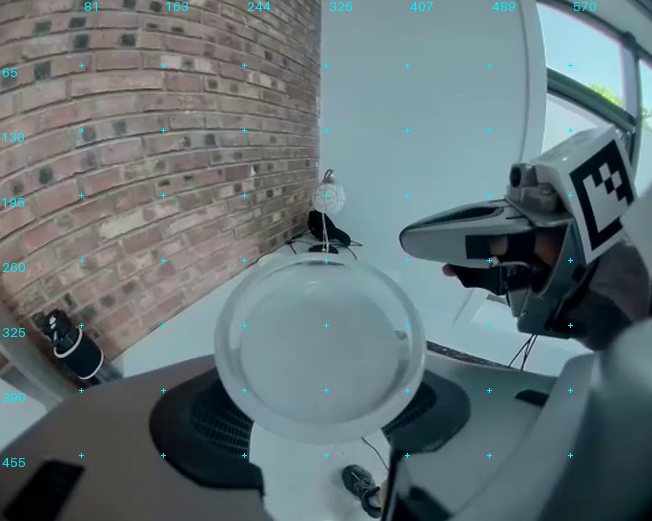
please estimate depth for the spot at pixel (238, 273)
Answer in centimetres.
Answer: 73.9 cm
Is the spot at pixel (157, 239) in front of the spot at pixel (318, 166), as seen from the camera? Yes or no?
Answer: Yes
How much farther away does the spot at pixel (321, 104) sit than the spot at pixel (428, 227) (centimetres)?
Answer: 71.6 cm
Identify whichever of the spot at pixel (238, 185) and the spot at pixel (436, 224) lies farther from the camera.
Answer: The spot at pixel (238, 185)
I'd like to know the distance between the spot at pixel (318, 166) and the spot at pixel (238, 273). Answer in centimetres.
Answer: 76.4 cm
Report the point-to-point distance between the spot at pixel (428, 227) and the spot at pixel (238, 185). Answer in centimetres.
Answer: 66.3 cm
